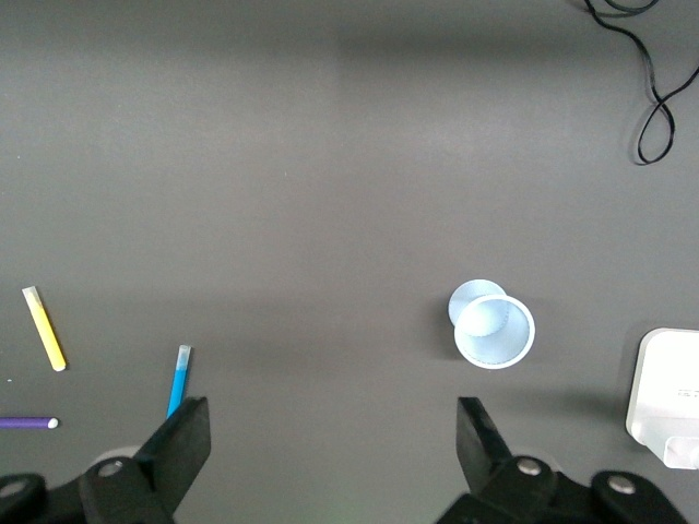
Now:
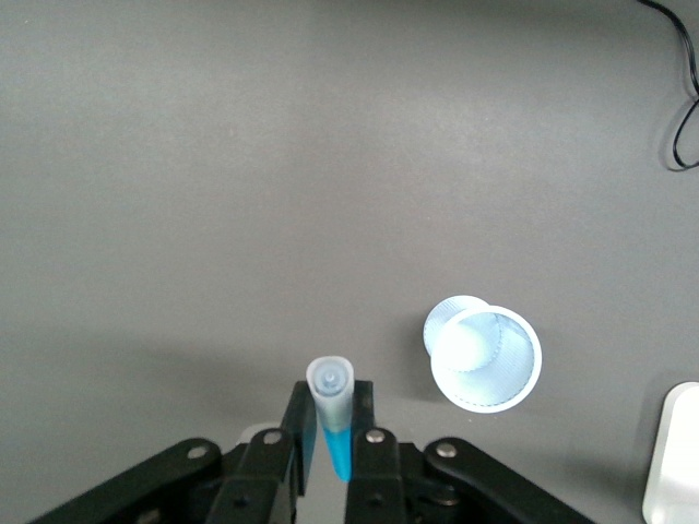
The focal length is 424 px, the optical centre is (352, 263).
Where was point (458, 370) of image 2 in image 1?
[476, 336]
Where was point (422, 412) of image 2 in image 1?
[451, 368]
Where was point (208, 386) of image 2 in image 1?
[289, 363]
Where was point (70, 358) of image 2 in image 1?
[186, 352]
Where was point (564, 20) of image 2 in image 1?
[542, 50]
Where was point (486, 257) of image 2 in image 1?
[491, 248]
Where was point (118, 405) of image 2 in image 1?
[225, 382]
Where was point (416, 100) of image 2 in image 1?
[426, 131]
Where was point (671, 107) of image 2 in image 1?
[635, 113]
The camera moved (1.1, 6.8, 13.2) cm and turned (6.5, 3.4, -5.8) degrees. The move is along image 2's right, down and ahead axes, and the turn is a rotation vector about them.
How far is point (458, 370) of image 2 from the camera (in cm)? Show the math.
Same point in image 1: (476, 336)
Lens distortion: small
Corrected for the turn = (476, 336) rotated by (-6.5, -3.4, 5.8) degrees = (442, 396)
Shift in y = 396 - 370 = 26 px
Pixels from centre = 396 - 263 = 133 px
Depth = (focal length * move down - pixels from centre * move ahead) / shift = (424 * 6.8 - 133 * 13.2) / 26 = (2883.2 - 1755.6) / 26 = 1127.6 / 26 = 43.4 cm
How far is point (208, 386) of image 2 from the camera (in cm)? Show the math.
Same point in image 1: (289, 363)
Lens distortion: small
Corrected for the turn = (289, 363) rotated by (-6.5, -3.4, 5.8) degrees = (248, 408)
Shift in x = 248 - 208 = 40 px
Pixels from centre = 248 - 352 = -104 px
Depth = (focal length * move right - pixels from centre * move ahead) / shift = (424 * 1.1 - (-104) * 13.2) / 40 = (466.4 - (-1372.8)) / 40 = 1839.2 / 40 = 46.0 cm
